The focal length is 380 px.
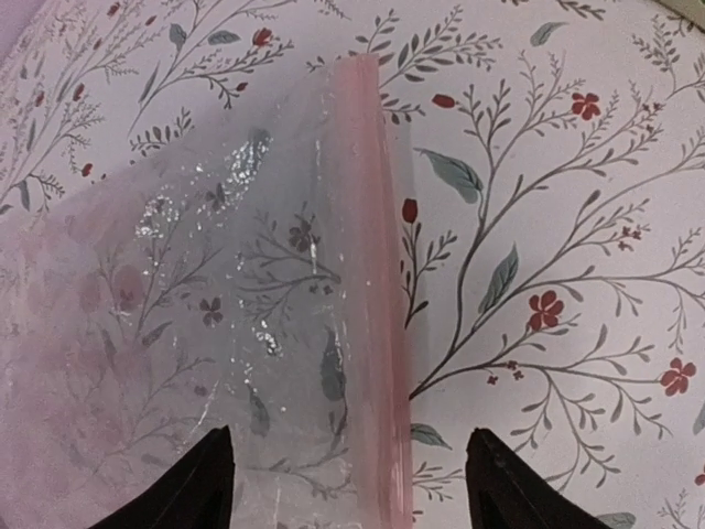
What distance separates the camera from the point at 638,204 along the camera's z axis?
0.121 meters

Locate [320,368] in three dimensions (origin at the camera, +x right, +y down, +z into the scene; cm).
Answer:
(-1.2, 4.6, 15.4)

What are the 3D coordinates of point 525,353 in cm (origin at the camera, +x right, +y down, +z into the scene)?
(6.9, 3.6, 13.2)

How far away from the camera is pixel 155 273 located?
18.1 cm

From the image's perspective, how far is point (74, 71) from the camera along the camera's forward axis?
0.220m

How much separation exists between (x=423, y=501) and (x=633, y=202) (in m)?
0.155

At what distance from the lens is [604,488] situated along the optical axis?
11.8 centimetres

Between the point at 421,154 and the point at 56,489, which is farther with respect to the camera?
the point at 56,489

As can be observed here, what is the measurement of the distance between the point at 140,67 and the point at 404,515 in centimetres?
29.1

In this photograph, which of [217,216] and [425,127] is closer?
[425,127]

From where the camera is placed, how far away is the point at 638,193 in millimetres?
121

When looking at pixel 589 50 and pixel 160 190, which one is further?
pixel 160 190

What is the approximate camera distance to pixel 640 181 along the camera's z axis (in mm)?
121

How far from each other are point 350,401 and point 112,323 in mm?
147

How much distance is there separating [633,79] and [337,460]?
217mm

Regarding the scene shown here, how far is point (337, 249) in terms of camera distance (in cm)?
15.4

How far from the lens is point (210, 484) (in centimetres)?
7.6

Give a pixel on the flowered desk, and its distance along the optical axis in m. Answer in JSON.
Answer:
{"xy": [573, 198], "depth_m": 0.129}
